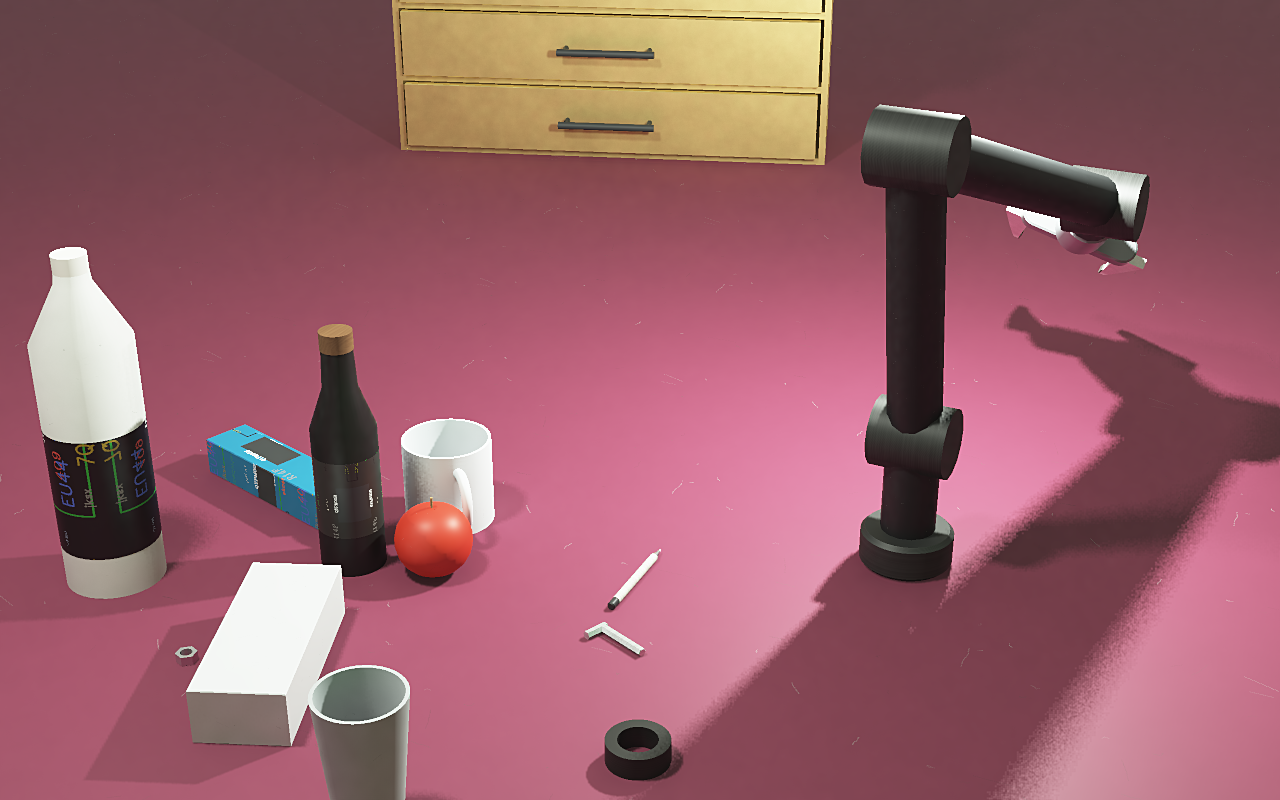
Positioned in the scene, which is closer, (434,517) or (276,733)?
(276,733)

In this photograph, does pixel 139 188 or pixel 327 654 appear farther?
pixel 139 188

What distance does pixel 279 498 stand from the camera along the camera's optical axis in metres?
1.664

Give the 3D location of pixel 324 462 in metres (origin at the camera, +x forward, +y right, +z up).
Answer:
(1.510, -0.279, -0.055)

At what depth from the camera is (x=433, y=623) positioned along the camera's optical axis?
1.487 m

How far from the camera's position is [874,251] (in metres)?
2.319

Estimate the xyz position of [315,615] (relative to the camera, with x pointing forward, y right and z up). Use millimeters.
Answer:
(1408, -267, -177)

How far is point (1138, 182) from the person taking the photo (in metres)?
1.624

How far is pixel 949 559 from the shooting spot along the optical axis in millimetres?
1559

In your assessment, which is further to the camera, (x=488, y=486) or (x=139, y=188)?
(x=139, y=188)

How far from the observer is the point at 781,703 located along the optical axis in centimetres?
138.0

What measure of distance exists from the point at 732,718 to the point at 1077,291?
103.4 centimetres

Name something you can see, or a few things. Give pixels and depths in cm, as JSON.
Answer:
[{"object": "mug", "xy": [450, 474], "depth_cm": 159.1}, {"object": "box", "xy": [265, 470], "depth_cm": 166.6}]

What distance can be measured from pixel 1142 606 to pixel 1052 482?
234mm

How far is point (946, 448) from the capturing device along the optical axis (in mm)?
1498

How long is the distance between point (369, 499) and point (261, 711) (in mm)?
269

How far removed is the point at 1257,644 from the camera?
1.456m

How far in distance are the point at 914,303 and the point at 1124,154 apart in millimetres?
1437
